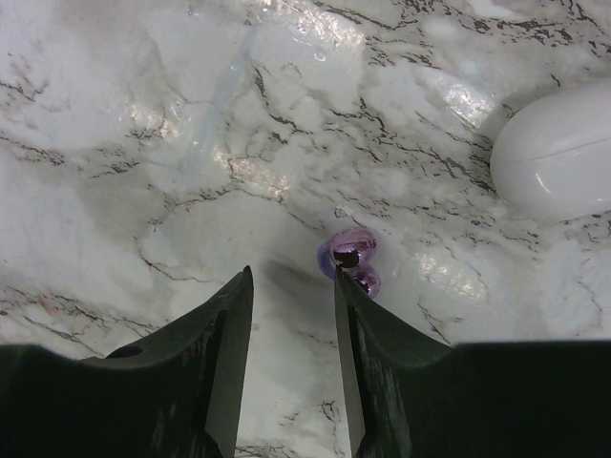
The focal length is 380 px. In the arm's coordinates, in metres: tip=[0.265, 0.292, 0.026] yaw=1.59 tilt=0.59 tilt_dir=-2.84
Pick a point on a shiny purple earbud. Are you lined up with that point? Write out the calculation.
Shiny purple earbud: at (350, 260)
Spot straight below the gripper: (298, 268)
Error right in the picture ≈ 0.022 m
Error up in the picture ≈ 0.009 m
Picture right, in the arm's axes = (cos(yaw), sin(yaw)) = (cos(1.59), sin(1.59)) = (-0.019, 1.000)
Picture up, in the arm's axes = (-sin(yaw), cos(yaw)) = (-1.000, -0.019)
Move = error right * picture right + error up * picture up = 0.022 * (-0.019, 1.000) + 0.009 * (-1.000, -0.019) = (-0.009, 0.022) m
Target = tip + move = (0.265, 0.292) + (-0.009, 0.022) = (0.256, 0.314) m
Distance to move = sqrt((-0.009)^2 + 0.022^2) = 0.024 m
Lined up (within 0.02 m)? 0.024 >= 0.02, so no
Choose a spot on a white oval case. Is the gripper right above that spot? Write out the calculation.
White oval case: at (559, 160)
Spot straight below the gripper: (298, 268)
Error right in the picture ≈ 0.083 m
Error up in the picture ≈ 0.050 m
Picture right, in the arm's axes = (cos(yaw), sin(yaw)) = (cos(1.59), sin(1.59)) = (-0.019, 1.000)
Picture up, in the arm's axes = (-sin(yaw), cos(yaw)) = (-1.000, -0.019)
Move = error right * picture right + error up * picture up = 0.083 * (-0.019, 1.000) + 0.050 * (-1.000, -0.019) = (-0.052, 0.082) m
Target = tip + move = (0.265, 0.292) + (-0.052, 0.082) = (0.213, 0.374) m
Distance to move = sqrt((-0.052)^2 + 0.082^2) = 0.097 m
Lined up (within 0.02 m)? 0.097 >= 0.02, so no
